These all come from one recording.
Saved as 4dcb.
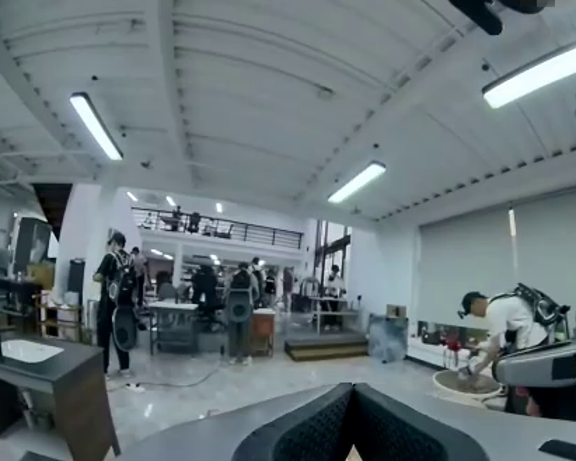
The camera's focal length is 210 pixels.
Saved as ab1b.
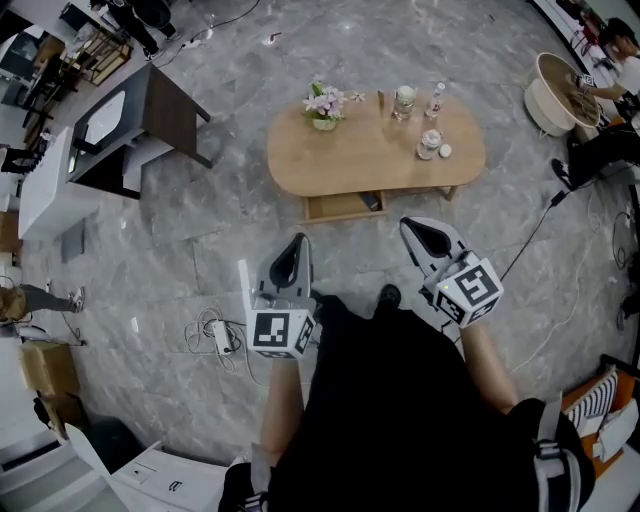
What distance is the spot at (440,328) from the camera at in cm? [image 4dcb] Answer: 258
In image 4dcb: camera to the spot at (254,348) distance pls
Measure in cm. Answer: 324
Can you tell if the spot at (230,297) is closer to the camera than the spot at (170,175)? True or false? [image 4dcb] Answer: true
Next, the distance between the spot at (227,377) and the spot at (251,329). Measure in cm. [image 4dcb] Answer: 86
